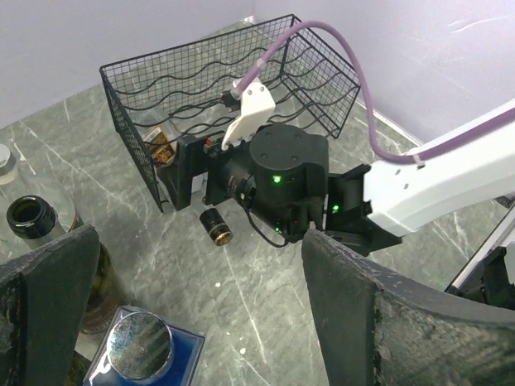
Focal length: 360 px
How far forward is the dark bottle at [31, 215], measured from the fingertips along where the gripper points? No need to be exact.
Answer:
Approx. 6 cm
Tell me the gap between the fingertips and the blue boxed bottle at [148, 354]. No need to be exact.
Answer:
Approx. 8 cm
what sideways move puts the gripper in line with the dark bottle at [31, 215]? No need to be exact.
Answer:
Left by 12 cm
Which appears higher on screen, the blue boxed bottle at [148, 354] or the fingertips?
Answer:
The fingertips
